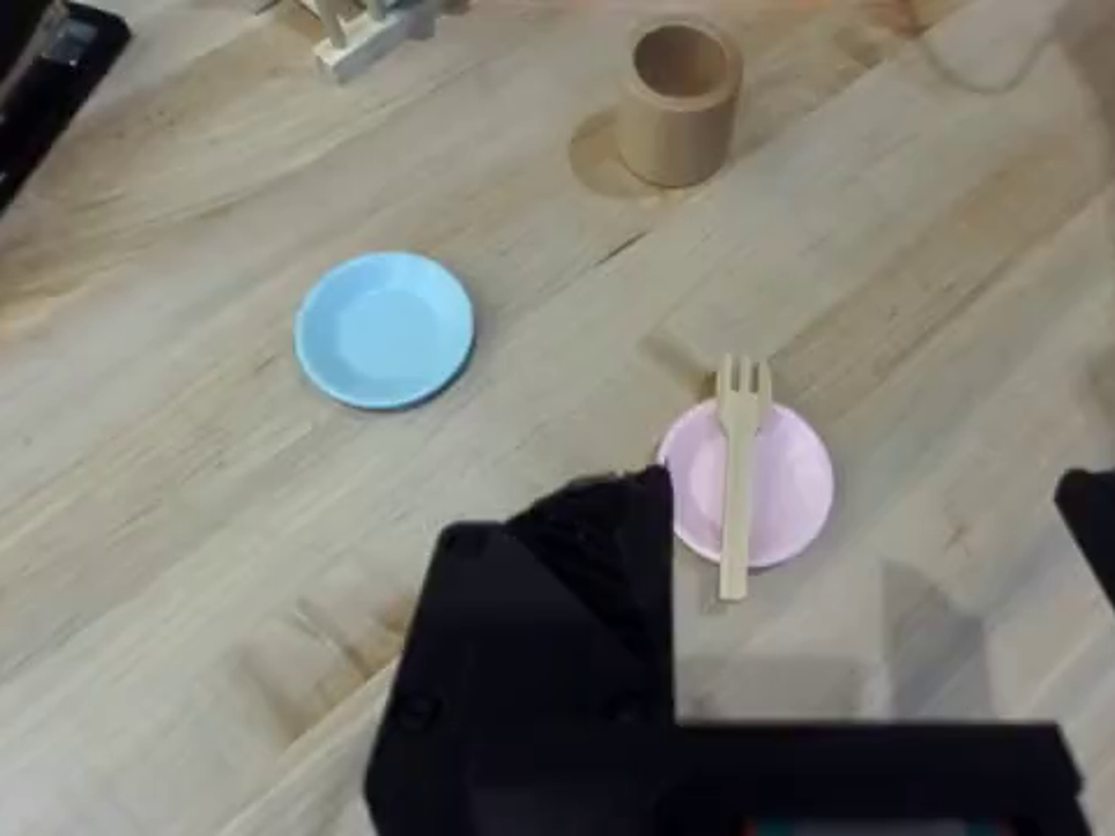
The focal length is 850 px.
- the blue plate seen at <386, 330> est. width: 8.0 centimeters
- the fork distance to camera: 37.4 centimeters
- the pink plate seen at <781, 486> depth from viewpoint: 37.8 centimeters
